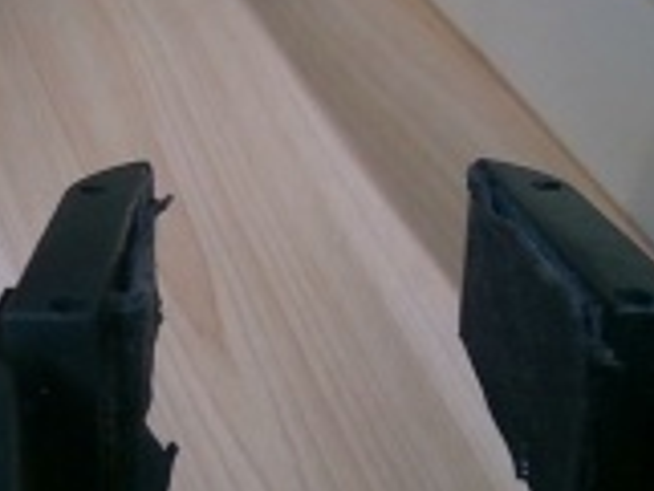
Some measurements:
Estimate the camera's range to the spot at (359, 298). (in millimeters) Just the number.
210
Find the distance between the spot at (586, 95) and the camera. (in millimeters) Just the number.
194
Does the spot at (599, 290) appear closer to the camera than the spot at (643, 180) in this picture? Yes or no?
yes
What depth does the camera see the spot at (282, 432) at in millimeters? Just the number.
198
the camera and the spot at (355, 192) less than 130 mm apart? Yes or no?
no
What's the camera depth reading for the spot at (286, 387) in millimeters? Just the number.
202
